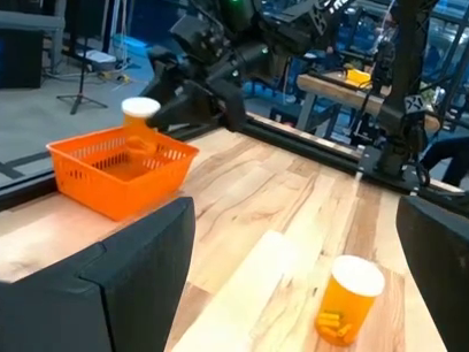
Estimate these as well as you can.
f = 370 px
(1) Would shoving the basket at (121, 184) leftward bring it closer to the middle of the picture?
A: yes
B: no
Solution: B
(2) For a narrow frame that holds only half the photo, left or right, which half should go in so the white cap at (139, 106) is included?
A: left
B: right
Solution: A
